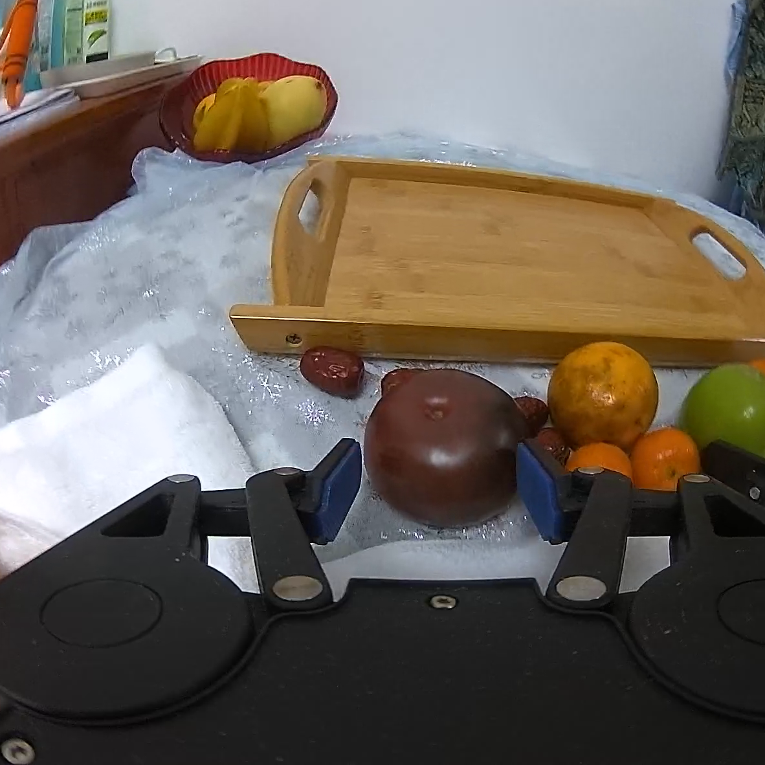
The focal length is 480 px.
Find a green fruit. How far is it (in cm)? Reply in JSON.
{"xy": [734, 404], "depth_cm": 19.3}
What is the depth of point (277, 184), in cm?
41.4
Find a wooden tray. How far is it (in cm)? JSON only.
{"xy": [421, 261], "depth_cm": 31.4}
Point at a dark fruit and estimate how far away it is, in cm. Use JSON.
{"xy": [443, 439], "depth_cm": 16.7}
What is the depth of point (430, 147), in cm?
54.2
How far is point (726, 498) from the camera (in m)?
0.081
